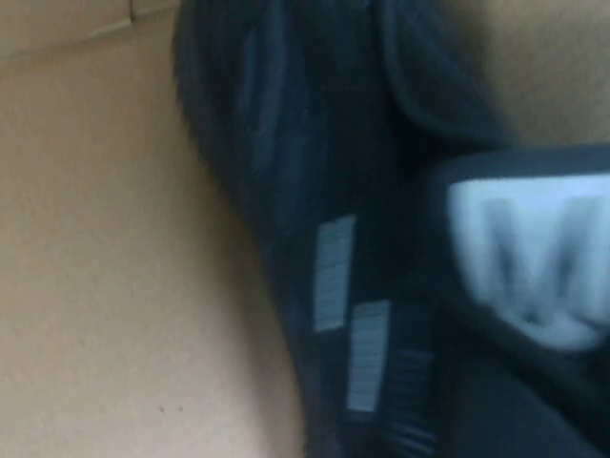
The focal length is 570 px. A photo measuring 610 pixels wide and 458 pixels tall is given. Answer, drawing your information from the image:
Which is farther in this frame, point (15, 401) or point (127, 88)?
point (127, 88)

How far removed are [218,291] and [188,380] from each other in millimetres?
33

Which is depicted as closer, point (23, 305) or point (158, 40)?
point (23, 305)

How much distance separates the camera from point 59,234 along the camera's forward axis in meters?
0.202

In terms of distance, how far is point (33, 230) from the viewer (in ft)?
0.654

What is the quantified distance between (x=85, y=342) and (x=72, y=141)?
7.2 cm

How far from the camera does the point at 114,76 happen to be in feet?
0.719

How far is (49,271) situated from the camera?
0.198 m

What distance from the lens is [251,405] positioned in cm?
20.8

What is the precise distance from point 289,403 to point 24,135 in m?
0.135

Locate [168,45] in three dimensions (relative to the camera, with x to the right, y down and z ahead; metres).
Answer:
(-0.050, -0.075, 0.227)

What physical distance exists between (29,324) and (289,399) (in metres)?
0.094

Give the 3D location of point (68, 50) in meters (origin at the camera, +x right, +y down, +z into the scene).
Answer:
(-0.085, -0.069, 0.216)

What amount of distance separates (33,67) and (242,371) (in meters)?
0.134

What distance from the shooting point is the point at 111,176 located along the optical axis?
211 millimetres

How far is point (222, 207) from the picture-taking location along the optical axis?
22.0cm

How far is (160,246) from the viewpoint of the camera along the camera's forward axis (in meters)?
0.210

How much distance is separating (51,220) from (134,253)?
3.0 cm

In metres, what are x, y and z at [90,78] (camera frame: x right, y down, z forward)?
(-0.077, -0.059, 0.216)

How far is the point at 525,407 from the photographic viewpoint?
7.7 centimetres
